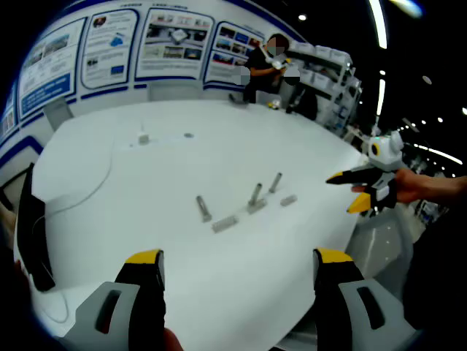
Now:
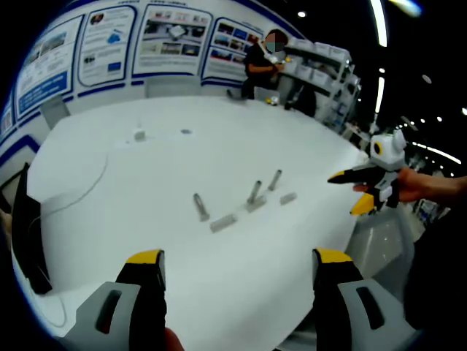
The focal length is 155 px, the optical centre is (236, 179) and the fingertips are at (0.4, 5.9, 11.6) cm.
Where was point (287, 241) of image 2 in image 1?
[287, 242]
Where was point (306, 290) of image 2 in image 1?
[306, 290]
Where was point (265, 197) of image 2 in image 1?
[265, 200]
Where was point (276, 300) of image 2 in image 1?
[276, 301]
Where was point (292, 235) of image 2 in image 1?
[292, 236]
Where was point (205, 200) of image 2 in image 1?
[207, 201]
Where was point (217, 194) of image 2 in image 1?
[219, 196]
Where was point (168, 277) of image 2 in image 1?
[168, 277]
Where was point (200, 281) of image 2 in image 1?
[201, 280]
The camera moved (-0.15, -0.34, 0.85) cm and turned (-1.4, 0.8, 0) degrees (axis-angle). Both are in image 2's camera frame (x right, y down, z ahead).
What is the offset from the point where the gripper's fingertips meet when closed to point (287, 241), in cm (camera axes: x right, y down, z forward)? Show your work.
Same point in image 1: (287, 242)
Lens distortion: small
Corrected for the turn = (287, 242) rotated by (1.4, -0.8, 0) degrees = (284, 237)
Shift in y = 237 − 241 = -4 px, too small to triangulate
Depth ≈ 27.5 cm
Right of the camera ≈ 9.9 cm
Down from the camera ≈ 12.2 cm
Offset = (right, down, depth) − fingertips = (9.9, 12.2, 27.5) − (0.4, 5.9, 11.6) = (9.5, 6.3, 15.9) cm
Is that point where the fingertips would close? no
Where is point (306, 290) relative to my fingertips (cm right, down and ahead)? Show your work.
Same point in image 1: (306, 290)
Lens distortion: too large to triangulate
Depth ≈ 19.9 cm
Right of the camera ≈ 12.2 cm
Down from the camera ≈ 19.5 cm
Offset = (right, down, depth) − fingertips = (12.2, 19.5, 19.9) − (0.4, 5.9, 11.6) = (11.8, 13.6, 8.3) cm
Is that point where the fingertips would close? no
